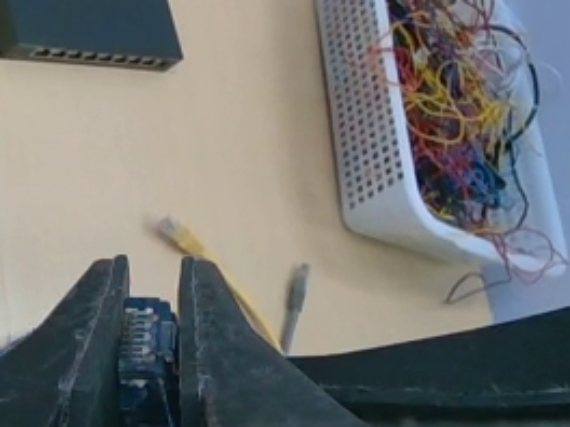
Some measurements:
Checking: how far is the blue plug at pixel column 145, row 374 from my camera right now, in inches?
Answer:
Roughly 5.0 inches.
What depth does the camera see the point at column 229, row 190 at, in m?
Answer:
Estimated at 0.697 meters.
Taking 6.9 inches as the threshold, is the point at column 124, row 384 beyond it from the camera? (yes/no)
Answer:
no
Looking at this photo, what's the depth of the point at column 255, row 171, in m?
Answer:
The camera is 0.732 meters from the point at column 255, row 171.
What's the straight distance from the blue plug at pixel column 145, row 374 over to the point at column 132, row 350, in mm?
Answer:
Around 4 millimeters.
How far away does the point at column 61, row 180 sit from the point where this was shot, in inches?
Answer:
Somewhere near 22.5 inches.
